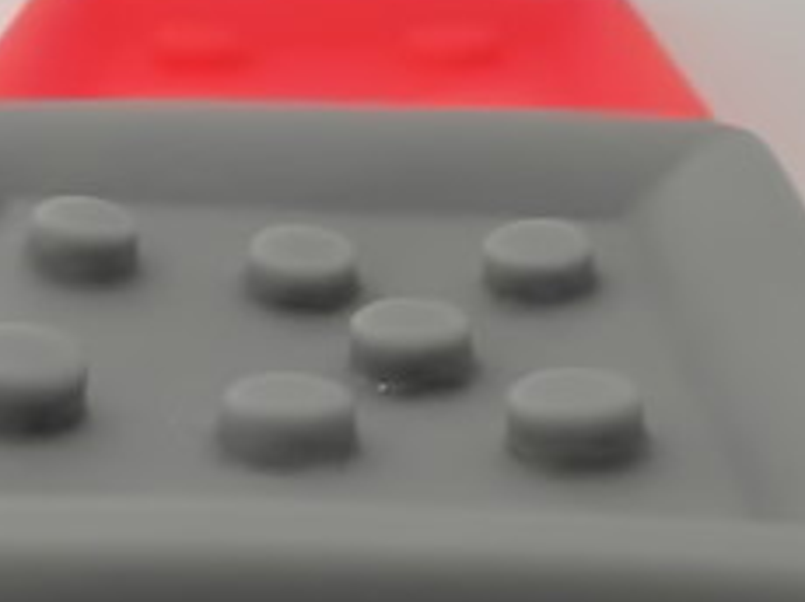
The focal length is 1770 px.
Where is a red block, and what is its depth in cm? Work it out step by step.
Position in the image: (92, 36)
Edge pixels: (3, 36), (664, 51)
Span in the image = sqrt((664 - 3)**2 + (51 - 36)**2) = 661 px
Actual span ~ 5.6 cm
Depth = focal length * actual span / span in the image = 1770 * 5.6 / 661 = 15.0 cm
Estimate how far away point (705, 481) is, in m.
0.08
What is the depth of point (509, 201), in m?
0.10
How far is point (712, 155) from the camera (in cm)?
10.5
